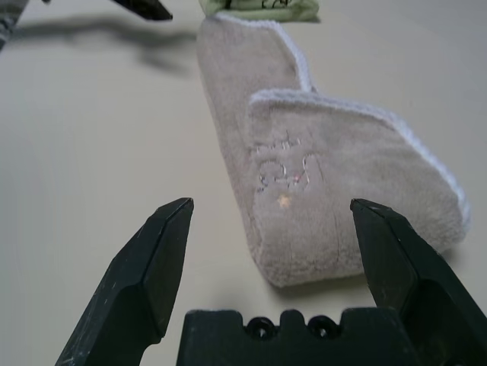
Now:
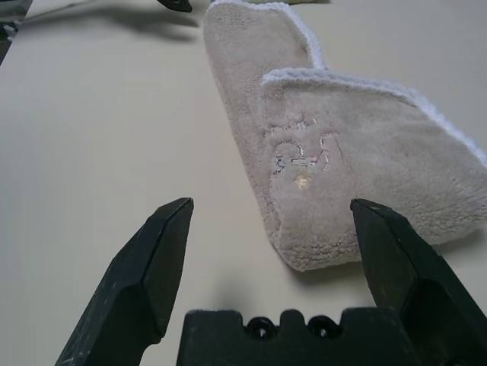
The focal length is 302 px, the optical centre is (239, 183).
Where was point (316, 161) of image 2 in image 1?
[297, 181]
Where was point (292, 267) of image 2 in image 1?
[272, 282]
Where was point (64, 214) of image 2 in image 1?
[51, 225]
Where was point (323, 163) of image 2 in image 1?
[305, 183]
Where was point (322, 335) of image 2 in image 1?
on the gripper
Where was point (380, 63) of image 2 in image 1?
[366, 84]
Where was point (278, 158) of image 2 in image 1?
[262, 176]
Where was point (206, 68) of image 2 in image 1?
[198, 83]
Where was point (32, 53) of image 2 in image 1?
[27, 63]
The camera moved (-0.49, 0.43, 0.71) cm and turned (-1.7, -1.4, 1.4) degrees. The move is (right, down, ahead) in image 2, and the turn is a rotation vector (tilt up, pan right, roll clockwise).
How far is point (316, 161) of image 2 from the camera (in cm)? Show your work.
Match in image 1: (297, 181)
Lens distortion: small
With the camera's turn undone = (297, 181) rotated by (1.7, 1.4, -1.4) degrees = (305, 170)
Parallax in x = 305 - 316 = -11 px
Pixels from centre = 305 - 239 = 66 px
Depth = (focal length * move right - pixels from centre * move ahead) / parallax = (302 * (-0.49) - 66 * 0.71) / (-11) = (-147.98 - 46.86) / (-11) = -194.84 / (-11) = 17.7 cm
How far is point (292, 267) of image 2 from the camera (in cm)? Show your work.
Match in image 1: (272, 282)
Lens distortion: small
With the camera's turn undone = (272, 282) rotated by (1.7, 1.4, -1.4) degrees = (281, 272)
Parallax in x = 281 - 292 = -11 px
Pixels from centre = 281 - 239 = 42 px
Depth = (focal length * move right - pixels from centre * move ahead) / parallax = (302 * (-0.49) - 42 * 0.71) / (-11) = (-147.98 - 29.82) / (-11) = -177.8 / (-11) = 16.2 cm
